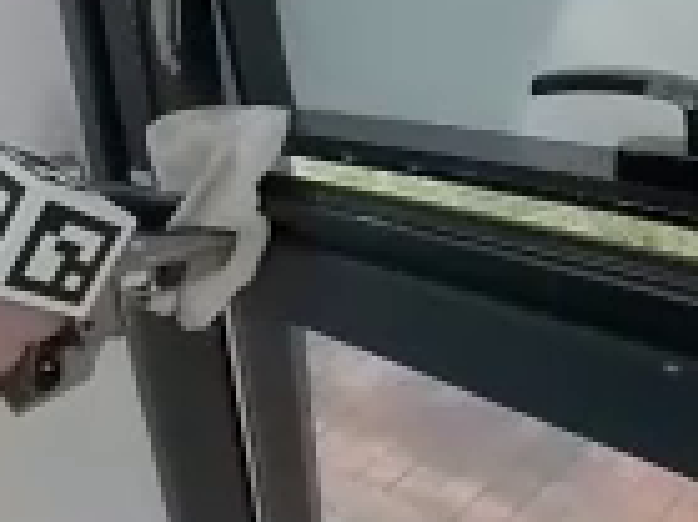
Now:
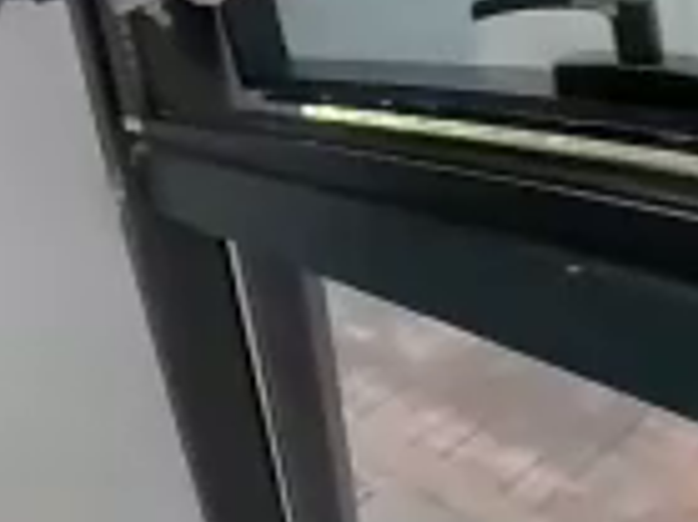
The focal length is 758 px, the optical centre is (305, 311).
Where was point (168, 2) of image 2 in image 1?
[179, 54]
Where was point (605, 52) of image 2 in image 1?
[673, 141]
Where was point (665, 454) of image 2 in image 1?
[607, 486]
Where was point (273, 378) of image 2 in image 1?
[258, 427]
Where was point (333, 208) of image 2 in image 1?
[385, 283]
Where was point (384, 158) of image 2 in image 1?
[453, 239]
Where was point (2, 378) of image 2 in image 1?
out of view
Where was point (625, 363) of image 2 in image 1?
out of view
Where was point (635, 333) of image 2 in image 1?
out of view
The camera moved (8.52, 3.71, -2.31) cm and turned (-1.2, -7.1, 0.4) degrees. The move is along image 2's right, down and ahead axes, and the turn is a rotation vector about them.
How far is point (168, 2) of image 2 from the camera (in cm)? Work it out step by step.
In image 1: (179, 54)
Lens distortion: too large to triangulate
Depth by eye ≈ 60.4 cm
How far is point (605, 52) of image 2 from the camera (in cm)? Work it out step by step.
In image 1: (673, 141)
Lens distortion: too large to triangulate
Depth by eye ≈ 39.8 cm
